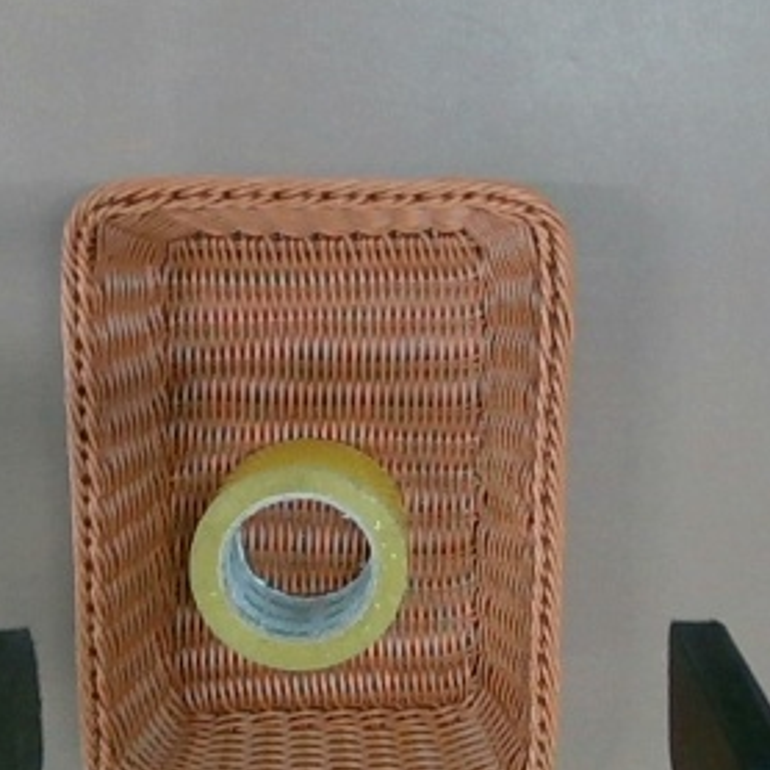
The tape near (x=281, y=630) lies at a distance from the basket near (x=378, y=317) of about 172 mm.
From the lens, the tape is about 562 mm away.
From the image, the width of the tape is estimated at 109 mm.
